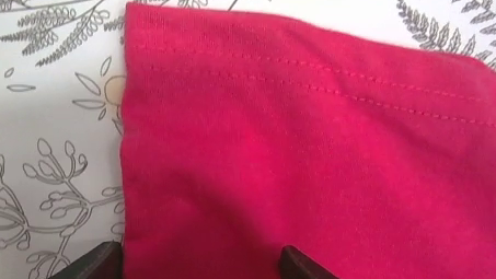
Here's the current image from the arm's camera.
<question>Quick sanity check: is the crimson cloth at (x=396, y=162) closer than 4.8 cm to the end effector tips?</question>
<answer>nope</answer>
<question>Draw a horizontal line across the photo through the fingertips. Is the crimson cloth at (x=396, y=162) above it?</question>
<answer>yep</answer>
